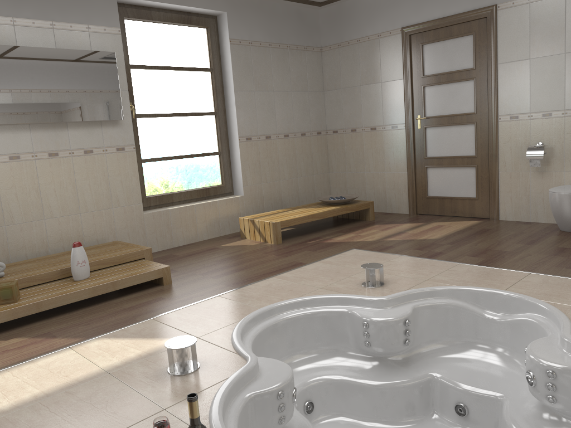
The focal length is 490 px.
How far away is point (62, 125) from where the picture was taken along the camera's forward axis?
4.23m

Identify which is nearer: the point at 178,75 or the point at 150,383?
the point at 150,383

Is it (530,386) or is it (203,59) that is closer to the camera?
(530,386)

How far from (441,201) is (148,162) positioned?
10.6ft

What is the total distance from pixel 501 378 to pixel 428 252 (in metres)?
1.42

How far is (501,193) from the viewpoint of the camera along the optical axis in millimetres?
5078

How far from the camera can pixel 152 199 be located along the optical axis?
5.05 m

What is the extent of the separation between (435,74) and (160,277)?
3.66 m

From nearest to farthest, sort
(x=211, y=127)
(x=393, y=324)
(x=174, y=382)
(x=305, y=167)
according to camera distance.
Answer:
1. (x=174, y=382)
2. (x=393, y=324)
3. (x=211, y=127)
4. (x=305, y=167)

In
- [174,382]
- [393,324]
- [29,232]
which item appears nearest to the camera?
[174,382]

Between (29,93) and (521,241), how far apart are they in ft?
13.9

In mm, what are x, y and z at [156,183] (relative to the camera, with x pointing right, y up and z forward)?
(-1326, 319, 5102)

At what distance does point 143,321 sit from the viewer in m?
2.98

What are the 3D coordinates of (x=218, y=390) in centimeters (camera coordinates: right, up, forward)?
(-28, -73, 205)

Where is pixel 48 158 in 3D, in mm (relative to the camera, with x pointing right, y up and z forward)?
(-2000, 468, 4169)

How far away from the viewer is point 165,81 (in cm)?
510

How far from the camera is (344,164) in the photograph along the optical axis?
647cm

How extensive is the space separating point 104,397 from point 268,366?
0.74 m

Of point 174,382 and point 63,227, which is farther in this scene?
point 63,227

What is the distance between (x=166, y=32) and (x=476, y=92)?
3.25 m

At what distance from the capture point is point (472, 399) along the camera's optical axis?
269 cm

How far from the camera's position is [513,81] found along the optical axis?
189 inches

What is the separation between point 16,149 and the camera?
3.99 meters
